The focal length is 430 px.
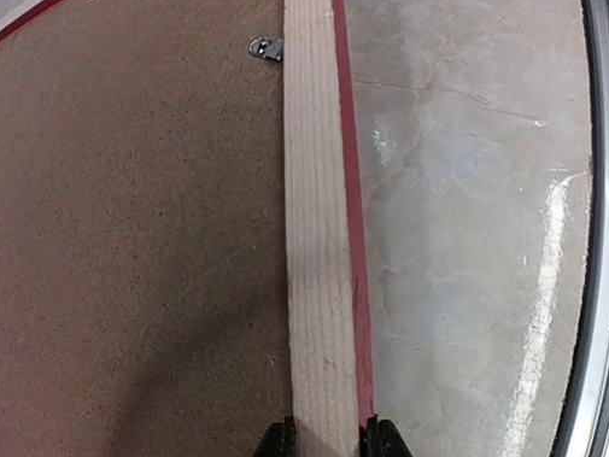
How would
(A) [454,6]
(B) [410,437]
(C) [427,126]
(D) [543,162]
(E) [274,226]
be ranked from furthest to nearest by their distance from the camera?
(A) [454,6] > (C) [427,126] > (D) [543,162] > (B) [410,437] > (E) [274,226]

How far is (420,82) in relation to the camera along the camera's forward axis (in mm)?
205

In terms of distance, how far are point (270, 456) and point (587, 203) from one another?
0.17 meters

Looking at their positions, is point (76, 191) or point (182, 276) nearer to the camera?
point (182, 276)

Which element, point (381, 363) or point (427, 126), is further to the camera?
point (427, 126)

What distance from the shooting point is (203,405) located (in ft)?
0.36

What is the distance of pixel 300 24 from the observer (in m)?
0.12

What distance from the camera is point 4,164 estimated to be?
0.18 m

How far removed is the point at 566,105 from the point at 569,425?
0.15 metres

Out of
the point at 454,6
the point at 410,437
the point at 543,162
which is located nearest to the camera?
the point at 410,437

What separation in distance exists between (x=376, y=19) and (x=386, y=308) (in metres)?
0.17

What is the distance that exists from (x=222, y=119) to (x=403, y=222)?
9.1 cm

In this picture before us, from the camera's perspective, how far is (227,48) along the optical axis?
0.14m

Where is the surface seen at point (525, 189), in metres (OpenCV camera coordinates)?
(0.099, -0.017, 0.174)

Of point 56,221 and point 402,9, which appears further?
point 402,9

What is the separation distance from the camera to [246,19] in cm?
14.3

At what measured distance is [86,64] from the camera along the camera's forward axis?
171mm

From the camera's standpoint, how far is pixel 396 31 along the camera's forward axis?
0.22m

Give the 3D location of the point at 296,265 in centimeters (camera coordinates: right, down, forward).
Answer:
(-0.2, 0.9, 10.2)

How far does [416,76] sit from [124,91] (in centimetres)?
14.3

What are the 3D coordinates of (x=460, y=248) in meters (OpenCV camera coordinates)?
(0.066, 0.009, 0.173)

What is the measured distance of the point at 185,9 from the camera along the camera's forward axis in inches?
6.16

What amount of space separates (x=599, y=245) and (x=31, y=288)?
0.24 metres
